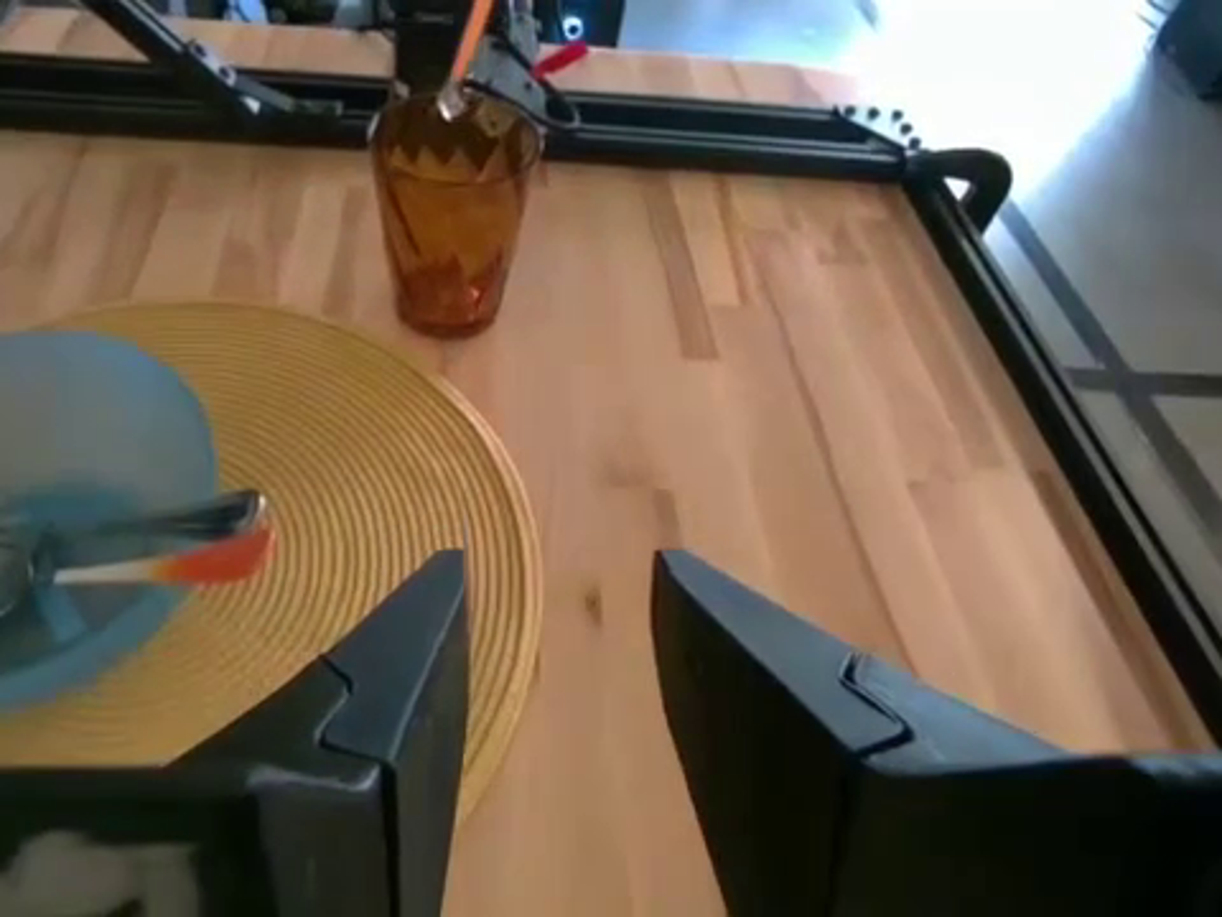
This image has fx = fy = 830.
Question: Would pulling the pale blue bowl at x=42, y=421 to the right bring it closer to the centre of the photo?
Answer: Yes

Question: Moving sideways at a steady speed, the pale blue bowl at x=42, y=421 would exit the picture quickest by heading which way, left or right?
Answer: Left

